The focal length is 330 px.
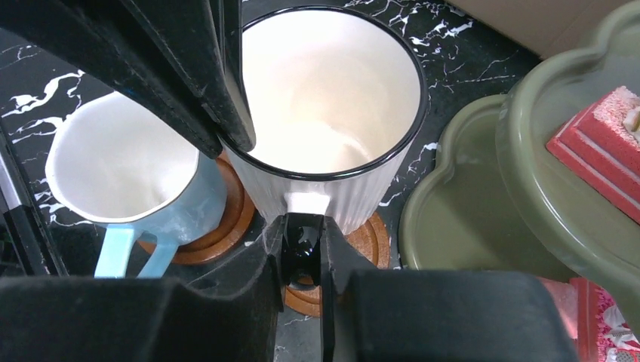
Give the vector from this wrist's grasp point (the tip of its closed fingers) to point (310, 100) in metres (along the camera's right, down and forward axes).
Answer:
(0.003, -0.061, 0.020)

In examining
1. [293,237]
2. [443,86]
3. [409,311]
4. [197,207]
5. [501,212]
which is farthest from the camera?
[443,86]

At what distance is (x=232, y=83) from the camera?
0.113 meters

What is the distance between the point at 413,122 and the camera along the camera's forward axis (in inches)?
4.87

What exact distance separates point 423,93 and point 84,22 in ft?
0.356

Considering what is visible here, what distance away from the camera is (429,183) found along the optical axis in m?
0.300

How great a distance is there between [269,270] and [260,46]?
0.106 metres

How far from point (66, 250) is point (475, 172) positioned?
14.71 inches

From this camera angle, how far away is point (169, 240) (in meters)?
0.224

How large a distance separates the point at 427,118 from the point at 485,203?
0.338 ft

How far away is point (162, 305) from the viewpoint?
33 millimetres

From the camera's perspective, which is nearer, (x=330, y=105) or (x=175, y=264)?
(x=330, y=105)

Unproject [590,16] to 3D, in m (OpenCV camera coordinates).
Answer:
(0.253, -0.158, 0.304)

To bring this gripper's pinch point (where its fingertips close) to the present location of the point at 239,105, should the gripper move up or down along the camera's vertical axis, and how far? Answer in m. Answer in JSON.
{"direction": "up", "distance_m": 0.046}

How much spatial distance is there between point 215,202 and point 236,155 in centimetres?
11.9

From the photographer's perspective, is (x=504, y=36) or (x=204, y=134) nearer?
(x=204, y=134)

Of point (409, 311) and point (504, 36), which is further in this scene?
point (504, 36)

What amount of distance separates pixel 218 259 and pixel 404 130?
0.206 meters

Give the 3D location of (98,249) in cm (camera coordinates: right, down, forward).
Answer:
(-18.8, 5.5, 27.5)

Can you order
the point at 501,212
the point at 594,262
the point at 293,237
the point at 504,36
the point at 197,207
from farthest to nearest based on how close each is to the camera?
the point at 504,36, the point at 501,212, the point at 197,207, the point at 594,262, the point at 293,237

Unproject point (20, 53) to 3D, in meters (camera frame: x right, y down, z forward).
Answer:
(-0.317, -0.138, 0.342)

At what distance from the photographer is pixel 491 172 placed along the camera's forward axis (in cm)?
31.8

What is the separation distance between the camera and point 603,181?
0.543 feet

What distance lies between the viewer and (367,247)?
0.278 metres

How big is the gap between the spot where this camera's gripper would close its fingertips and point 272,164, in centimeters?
3.3

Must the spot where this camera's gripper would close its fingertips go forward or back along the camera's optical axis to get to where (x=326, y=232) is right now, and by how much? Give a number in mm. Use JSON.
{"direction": "back", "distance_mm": 32}

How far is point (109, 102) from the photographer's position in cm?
18.8
